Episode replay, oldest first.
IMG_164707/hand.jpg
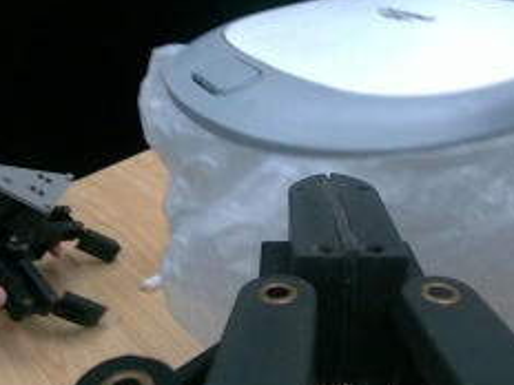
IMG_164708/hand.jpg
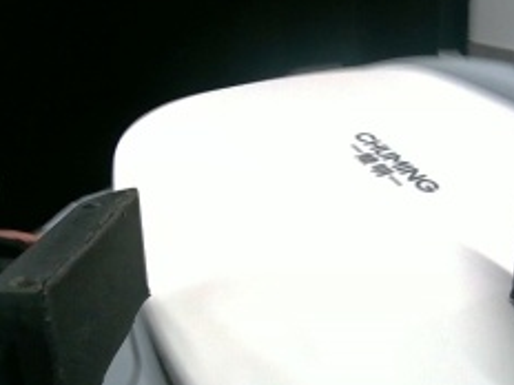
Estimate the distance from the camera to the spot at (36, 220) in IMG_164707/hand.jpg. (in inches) roughly 16.5 inches
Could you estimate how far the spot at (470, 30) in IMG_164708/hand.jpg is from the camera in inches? roughly 70.2 inches
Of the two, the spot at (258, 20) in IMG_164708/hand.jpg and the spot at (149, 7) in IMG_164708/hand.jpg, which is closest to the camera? the spot at (149, 7) in IMG_164708/hand.jpg
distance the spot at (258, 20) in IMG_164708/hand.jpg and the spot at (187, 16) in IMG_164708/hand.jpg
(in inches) roughly 10.0 inches
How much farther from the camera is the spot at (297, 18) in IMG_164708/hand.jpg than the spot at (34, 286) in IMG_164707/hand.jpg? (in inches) 44.3 inches
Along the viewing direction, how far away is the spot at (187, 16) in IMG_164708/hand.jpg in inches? roughly 49.5 inches
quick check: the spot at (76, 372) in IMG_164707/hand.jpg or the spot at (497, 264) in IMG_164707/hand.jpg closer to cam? the spot at (497, 264) in IMG_164707/hand.jpg
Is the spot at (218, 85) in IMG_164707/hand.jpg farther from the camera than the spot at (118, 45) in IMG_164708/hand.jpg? no
